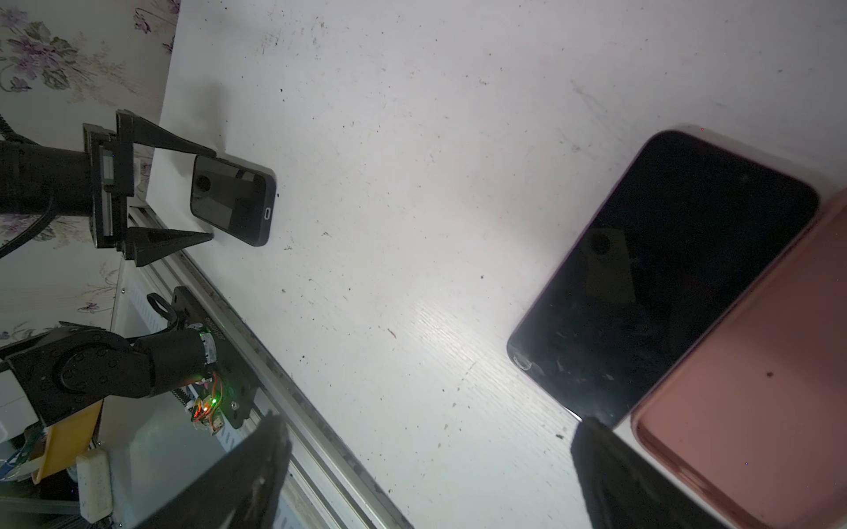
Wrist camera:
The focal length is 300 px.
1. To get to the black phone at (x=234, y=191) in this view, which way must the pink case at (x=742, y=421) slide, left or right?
left
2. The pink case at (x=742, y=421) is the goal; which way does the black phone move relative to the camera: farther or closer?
closer
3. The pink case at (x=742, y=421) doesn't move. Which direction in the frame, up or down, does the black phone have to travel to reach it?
down
